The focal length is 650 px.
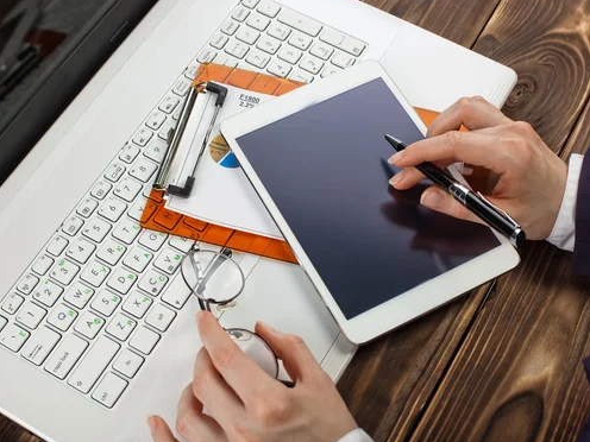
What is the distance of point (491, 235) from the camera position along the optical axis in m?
0.63

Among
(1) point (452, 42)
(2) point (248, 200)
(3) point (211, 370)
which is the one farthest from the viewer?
(1) point (452, 42)

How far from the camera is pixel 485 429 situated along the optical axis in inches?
24.1

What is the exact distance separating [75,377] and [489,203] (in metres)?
0.41

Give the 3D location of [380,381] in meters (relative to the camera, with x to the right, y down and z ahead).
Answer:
(0.08, 0.15, 0.62)

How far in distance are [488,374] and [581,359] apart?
0.09m

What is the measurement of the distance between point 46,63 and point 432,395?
52 cm

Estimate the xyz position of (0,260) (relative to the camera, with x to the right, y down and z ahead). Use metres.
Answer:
(-0.29, 0.04, 0.63)

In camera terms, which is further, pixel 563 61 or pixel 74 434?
pixel 563 61

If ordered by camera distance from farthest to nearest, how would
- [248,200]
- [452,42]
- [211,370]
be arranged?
[452,42] → [248,200] → [211,370]

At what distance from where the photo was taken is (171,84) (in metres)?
0.73

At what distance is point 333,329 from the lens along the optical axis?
0.62 metres

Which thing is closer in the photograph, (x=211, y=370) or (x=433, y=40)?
(x=211, y=370)

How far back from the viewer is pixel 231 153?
2.21 ft

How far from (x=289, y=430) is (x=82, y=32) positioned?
18.8 inches

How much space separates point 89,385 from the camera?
0.59 m

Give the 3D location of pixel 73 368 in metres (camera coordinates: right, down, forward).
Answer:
(-0.20, 0.14, 0.59)

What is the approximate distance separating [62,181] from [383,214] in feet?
1.09

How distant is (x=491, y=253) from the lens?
0.62 m

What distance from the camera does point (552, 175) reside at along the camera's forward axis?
0.65 m

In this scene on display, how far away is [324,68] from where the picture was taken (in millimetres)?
739

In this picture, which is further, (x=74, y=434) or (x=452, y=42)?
(x=452, y=42)

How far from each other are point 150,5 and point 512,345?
0.55 meters
